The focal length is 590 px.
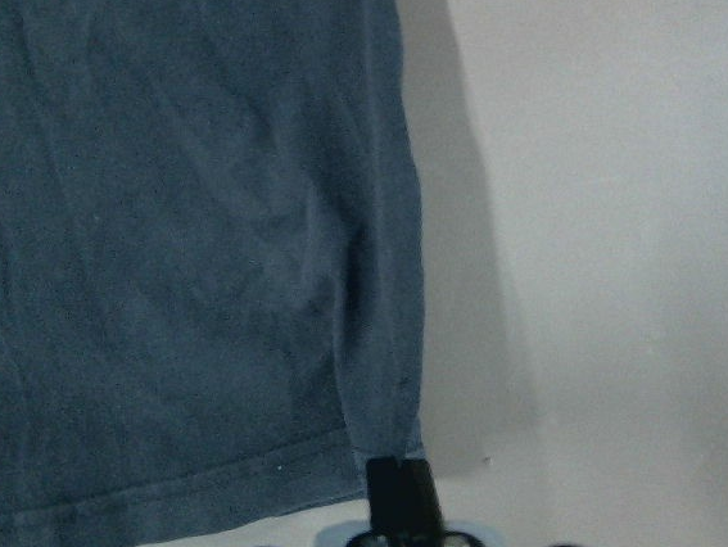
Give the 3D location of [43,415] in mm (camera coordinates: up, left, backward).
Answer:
(-50, 113, -207)

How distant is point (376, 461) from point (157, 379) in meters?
0.09

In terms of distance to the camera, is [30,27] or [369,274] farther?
[30,27]

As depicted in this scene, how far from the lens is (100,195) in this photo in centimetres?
20.4

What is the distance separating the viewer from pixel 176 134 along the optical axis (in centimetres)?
20.2

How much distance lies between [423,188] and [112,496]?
0.498 ft

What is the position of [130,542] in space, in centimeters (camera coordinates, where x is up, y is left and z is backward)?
(-9.4, 8.2, -20.6)

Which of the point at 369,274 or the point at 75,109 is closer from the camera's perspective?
the point at 369,274

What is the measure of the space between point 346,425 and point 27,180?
0.457 feet

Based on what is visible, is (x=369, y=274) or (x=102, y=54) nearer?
(x=369, y=274)

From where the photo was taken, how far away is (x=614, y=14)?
200mm

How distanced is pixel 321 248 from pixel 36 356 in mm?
110

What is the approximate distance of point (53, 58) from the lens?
0.677 feet

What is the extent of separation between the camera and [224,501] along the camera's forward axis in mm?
199

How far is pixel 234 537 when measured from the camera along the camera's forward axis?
0.674 feet

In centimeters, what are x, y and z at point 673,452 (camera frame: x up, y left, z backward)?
(-5.8, -10.0, -19.3)

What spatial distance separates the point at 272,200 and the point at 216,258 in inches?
1.10

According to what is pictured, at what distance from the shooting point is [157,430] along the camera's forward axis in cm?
20.1

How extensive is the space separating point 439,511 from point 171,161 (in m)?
0.14

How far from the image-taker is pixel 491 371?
19.8 centimetres

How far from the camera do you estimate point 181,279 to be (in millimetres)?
201
